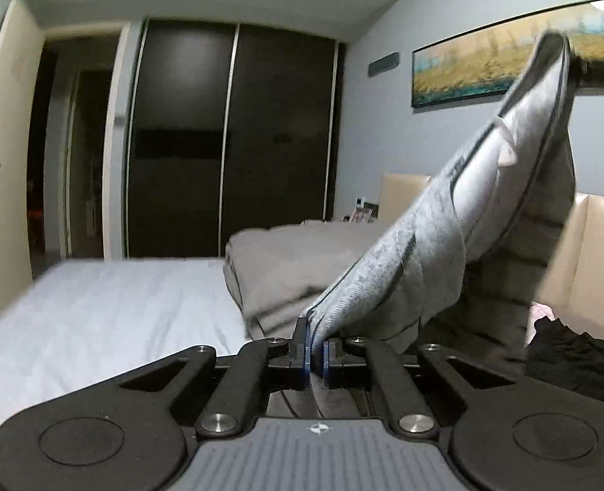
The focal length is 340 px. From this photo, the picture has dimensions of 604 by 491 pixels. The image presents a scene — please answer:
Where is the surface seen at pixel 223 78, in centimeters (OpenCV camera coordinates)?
(-62.1, -128.8, 233.3)

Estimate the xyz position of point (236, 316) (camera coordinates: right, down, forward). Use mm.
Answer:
(-219, 233, 1082)

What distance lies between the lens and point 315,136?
8.929 ft

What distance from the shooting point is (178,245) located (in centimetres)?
252.6

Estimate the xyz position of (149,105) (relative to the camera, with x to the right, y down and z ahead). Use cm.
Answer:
(-116.6, -104.8, 219.5)

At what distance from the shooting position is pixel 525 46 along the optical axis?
1078 millimetres

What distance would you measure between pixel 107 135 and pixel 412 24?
2.287 metres

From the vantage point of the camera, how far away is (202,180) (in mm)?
2491

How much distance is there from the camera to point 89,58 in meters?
2.566

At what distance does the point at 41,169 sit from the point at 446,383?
400.7cm

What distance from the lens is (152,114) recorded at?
7.296 feet

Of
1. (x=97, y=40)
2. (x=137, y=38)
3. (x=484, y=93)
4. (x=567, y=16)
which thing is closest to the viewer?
(x=567, y=16)

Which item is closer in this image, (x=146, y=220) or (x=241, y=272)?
(x=241, y=272)

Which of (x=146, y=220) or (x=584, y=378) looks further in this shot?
(x=146, y=220)

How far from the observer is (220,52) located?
226.1 centimetres

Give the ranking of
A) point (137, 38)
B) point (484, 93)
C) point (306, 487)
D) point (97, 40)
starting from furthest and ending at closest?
point (97, 40) → point (137, 38) → point (484, 93) → point (306, 487)

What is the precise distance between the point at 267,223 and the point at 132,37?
1883 millimetres

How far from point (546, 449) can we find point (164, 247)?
106.24 inches

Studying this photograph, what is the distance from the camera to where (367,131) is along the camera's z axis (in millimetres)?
2393

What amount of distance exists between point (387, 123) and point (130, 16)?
2.130 metres

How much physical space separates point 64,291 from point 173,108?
66.53 inches

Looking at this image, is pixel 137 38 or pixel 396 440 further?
pixel 137 38

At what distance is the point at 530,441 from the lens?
4.4cm
